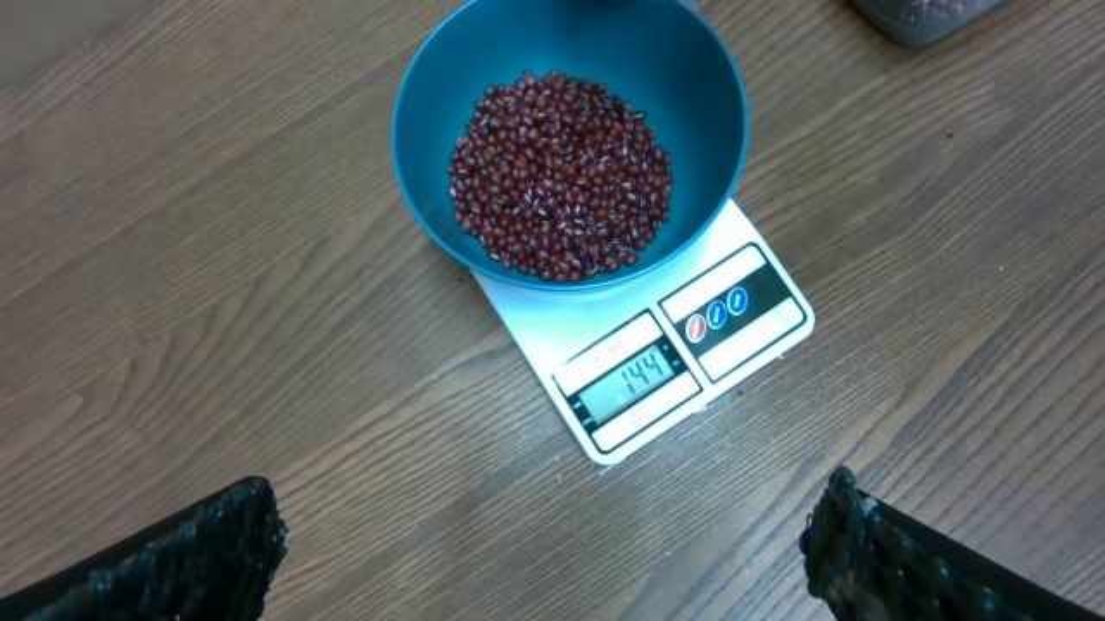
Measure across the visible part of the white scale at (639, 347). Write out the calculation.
Actual size ≈ 15.2 cm
Opposite edges: (538, 375), (759, 234)
Apparent size = √((759 - 538)² + (375 - 234)²) = 262 px
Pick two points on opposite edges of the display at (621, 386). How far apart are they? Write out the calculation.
Actual size ≈ 5.3 cm
Opposite edges: (587, 409), (665, 359)
Apparent size = √((665 - 587)² + (409 - 359)²) = 93 px
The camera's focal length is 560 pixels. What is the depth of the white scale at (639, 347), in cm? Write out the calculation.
Depth = focal length × actual size / apparent size = 560 × 15.2 / 262 = 32.5 cm
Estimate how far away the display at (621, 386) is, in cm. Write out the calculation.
Depth = focal length × actual size / apparent size = 560 × 5.3 / 93 = 31.9 cm
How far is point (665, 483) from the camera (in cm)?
31.7
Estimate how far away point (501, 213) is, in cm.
30.2
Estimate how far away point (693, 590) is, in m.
0.303
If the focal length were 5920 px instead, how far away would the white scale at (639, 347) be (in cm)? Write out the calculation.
Depth = focal length × actual size / apparent size = 5920 × 15.2 / 262 = 343.5 cm
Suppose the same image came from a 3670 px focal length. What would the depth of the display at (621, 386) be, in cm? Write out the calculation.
Depth = focal length × actual size / apparent size = 3670 × 5.3 / 93 = 209.2 cm
